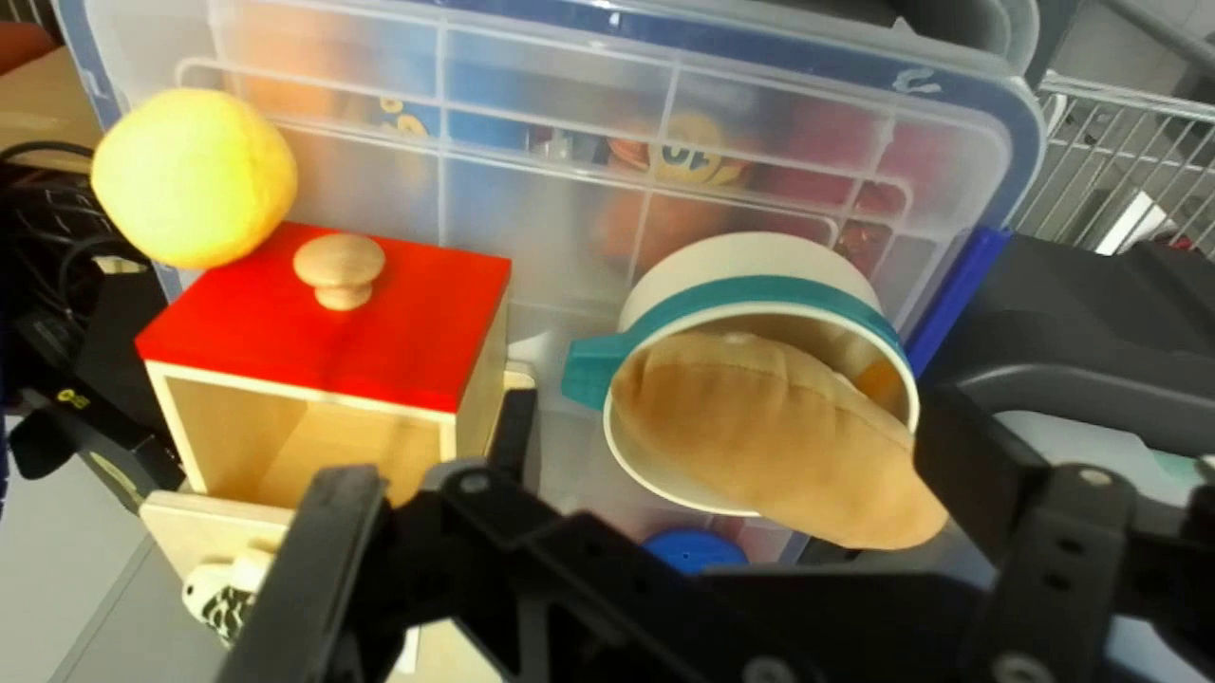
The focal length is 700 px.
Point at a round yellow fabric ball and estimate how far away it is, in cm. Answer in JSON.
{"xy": [196, 181], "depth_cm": 24.1}
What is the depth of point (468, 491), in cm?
11.2
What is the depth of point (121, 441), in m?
0.52
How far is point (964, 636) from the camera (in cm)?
7.5
